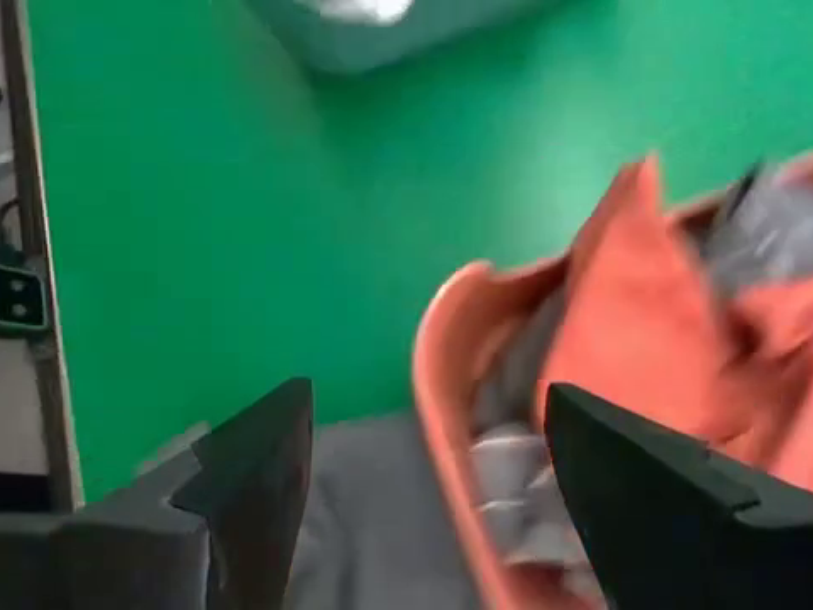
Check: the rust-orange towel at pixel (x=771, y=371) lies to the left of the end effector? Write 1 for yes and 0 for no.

0

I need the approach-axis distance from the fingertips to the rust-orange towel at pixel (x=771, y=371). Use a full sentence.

For the fingertips to be even with the rust-orange towel at pixel (x=771, y=371), the arm must advance 10.2 cm.

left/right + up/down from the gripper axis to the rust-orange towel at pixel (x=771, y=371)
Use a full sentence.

In the gripper's own frame, pointing the fingers straight at the rust-orange towel at pixel (x=771, y=371) calls for a shift of 14.6 cm right and 4.5 cm down.

